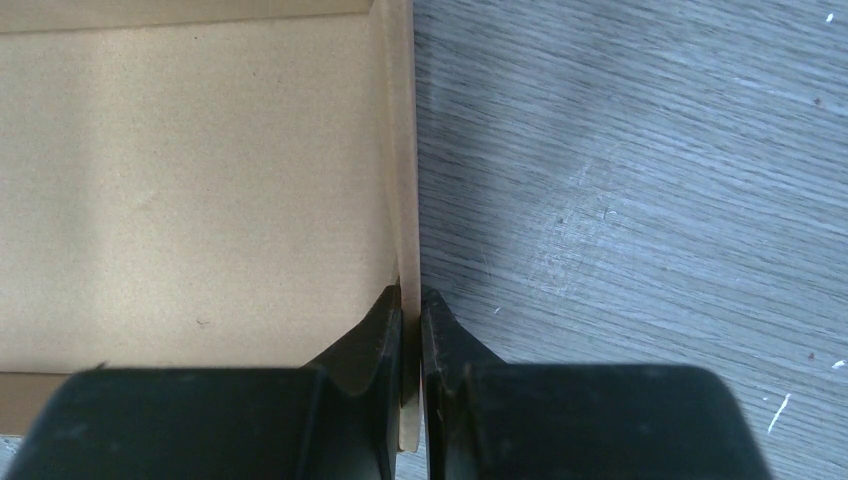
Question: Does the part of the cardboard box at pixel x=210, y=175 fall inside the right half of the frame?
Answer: no

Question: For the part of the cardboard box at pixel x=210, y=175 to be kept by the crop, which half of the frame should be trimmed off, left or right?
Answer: right

